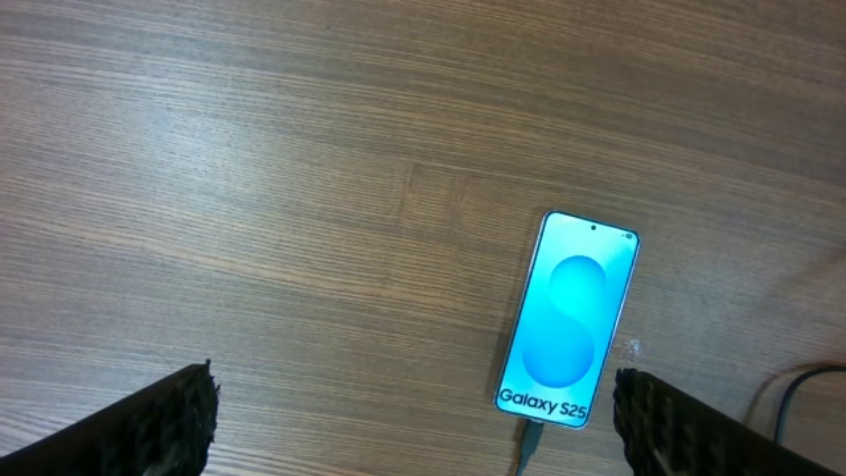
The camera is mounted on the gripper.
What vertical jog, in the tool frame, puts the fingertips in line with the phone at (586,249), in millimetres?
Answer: down: 64mm
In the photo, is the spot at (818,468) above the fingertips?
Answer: no
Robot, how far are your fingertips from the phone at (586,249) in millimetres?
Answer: 233mm
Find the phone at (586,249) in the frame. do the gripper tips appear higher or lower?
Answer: lower
